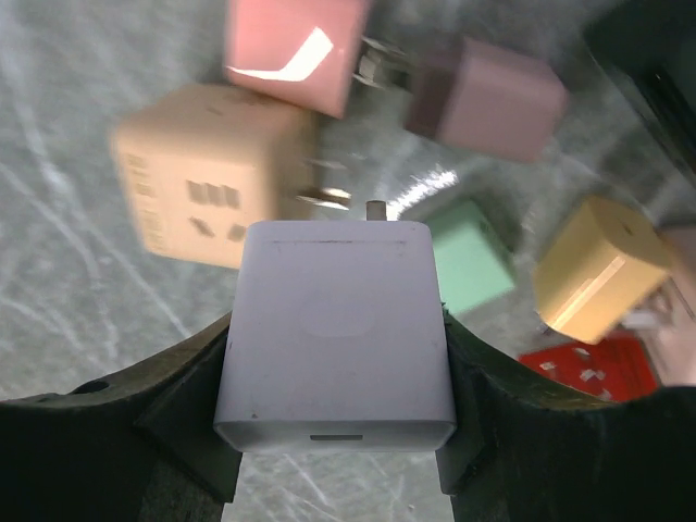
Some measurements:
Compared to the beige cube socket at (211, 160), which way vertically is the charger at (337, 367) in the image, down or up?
down
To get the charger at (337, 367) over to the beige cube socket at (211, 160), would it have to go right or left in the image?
left
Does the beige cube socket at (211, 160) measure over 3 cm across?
yes
